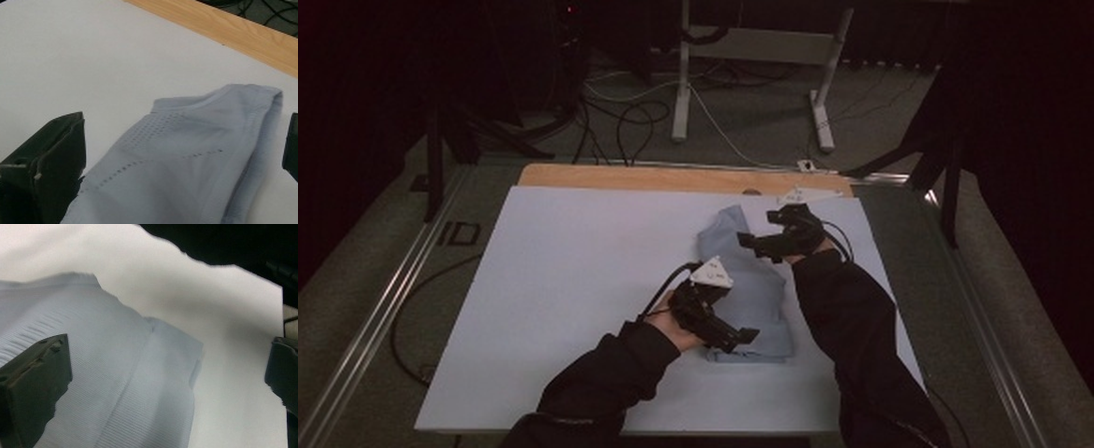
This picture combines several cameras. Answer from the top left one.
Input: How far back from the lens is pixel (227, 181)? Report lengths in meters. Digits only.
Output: 0.186
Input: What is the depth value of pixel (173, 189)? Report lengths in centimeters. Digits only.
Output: 18.0
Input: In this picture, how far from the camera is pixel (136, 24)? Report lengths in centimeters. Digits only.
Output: 38.7
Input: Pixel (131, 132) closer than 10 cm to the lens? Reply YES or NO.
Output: NO
